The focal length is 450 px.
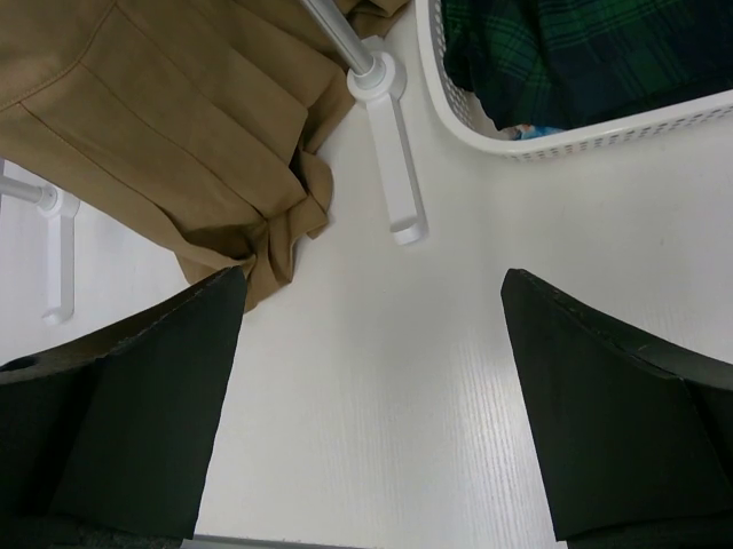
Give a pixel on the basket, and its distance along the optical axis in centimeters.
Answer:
(529,145), 36.4 centimeters

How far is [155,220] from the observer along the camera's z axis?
0.382 metres

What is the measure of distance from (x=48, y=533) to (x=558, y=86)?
40.6 centimetres

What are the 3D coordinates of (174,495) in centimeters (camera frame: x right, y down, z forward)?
(-4.5, 4.9, 10.0)

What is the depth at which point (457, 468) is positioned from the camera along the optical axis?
393 mm

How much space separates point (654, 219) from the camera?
0.370 metres

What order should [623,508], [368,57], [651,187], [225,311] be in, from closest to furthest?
1. [623,508]
2. [225,311]
3. [651,187]
4. [368,57]

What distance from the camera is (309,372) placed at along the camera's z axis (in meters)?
0.466

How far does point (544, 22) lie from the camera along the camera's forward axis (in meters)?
0.361

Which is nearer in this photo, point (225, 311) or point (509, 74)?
point (225, 311)

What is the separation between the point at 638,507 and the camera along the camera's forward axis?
0.079 meters

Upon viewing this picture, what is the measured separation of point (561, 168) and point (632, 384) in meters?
0.369

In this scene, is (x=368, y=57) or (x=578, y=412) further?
(x=368, y=57)

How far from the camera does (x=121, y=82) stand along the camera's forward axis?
1.016 feet

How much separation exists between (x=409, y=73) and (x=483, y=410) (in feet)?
1.173

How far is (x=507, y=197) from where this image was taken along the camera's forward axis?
421 millimetres

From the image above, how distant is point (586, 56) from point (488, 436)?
1.063ft

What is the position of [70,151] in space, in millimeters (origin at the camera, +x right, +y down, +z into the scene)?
(-213, -89, 312)
